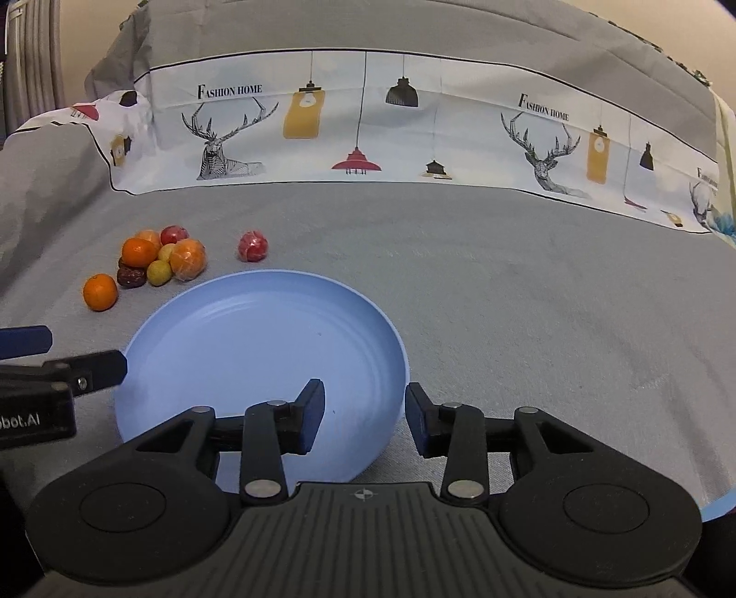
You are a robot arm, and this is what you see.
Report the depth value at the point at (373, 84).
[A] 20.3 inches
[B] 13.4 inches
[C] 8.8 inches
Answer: A
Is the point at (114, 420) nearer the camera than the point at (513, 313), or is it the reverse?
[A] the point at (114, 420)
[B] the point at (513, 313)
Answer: A
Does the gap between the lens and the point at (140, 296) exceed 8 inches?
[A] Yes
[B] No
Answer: A
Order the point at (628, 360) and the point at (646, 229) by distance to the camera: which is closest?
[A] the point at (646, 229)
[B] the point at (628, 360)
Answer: B
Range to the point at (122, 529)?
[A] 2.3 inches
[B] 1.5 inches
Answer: B
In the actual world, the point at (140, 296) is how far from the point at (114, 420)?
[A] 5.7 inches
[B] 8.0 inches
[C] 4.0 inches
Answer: A
